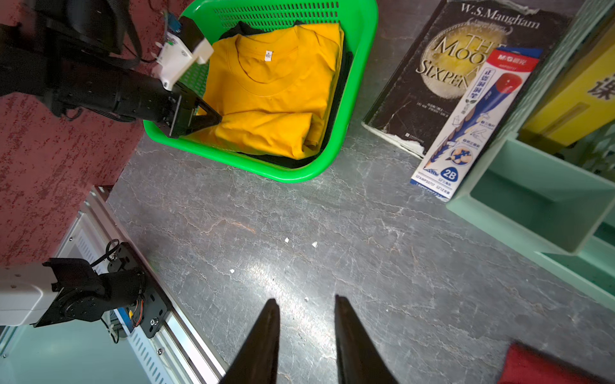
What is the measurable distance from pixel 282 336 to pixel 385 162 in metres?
0.29

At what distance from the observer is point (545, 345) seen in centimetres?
23.1

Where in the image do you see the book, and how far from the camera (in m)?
(432, 83), 0.305 m

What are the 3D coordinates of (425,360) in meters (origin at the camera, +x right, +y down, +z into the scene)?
(0.150, 0.197, 0.264)

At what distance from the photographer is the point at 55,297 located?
0.30 meters

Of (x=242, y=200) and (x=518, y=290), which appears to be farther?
(x=242, y=200)

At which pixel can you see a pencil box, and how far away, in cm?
(472, 123), 26.0 cm

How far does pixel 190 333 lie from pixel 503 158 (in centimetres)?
52.2

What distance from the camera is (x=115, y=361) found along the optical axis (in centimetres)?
43.4

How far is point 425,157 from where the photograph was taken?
0.27 metres

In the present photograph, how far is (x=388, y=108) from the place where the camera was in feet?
1.05

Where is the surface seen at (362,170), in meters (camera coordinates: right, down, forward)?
(0.091, -0.027, 0.334)

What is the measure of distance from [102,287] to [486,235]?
0.58 m

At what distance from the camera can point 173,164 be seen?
0.49 meters

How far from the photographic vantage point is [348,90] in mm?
264

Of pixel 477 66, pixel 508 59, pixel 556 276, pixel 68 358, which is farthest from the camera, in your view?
pixel 68 358

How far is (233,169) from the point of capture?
16.64 inches

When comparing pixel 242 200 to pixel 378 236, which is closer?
pixel 378 236

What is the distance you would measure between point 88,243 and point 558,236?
850mm

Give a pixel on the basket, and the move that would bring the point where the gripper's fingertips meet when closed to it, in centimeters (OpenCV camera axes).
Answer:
(361,66), offset (7.0, -19.1, 16.9)
